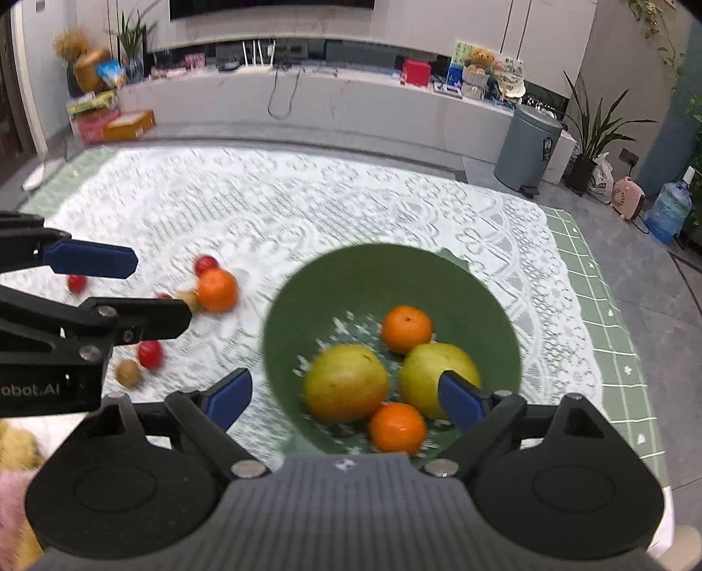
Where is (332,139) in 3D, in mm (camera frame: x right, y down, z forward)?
(-68, -794, 1551)

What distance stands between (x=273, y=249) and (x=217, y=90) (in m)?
1.665

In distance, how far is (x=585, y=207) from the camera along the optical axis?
57.45 inches

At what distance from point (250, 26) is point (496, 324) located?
2.050 metres

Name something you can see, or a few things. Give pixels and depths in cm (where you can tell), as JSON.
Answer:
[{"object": "lace tablecloth", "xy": [351, 211]}, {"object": "small red fruit", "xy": [206, 265], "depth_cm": 34.1}, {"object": "green bowl", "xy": [504, 325], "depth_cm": 25.1}, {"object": "loose orange", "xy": [217, 290], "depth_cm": 30.8}]

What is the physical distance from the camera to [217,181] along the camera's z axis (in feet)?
1.623

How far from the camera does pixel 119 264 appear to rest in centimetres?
15.5

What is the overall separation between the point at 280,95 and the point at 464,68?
3.273 feet

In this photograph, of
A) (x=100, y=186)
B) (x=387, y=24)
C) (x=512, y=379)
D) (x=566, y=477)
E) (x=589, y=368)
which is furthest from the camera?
(x=387, y=24)

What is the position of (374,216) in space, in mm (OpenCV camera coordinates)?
(41, -112, 456)

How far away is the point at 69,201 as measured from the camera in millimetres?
455

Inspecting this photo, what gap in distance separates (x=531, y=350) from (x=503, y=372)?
126mm

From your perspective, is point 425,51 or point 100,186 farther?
point 425,51

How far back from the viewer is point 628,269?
1159 mm

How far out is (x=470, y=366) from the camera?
0.243 m

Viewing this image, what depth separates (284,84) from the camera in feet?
4.718

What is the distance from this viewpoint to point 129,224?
414mm

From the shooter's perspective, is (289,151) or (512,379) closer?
(512,379)
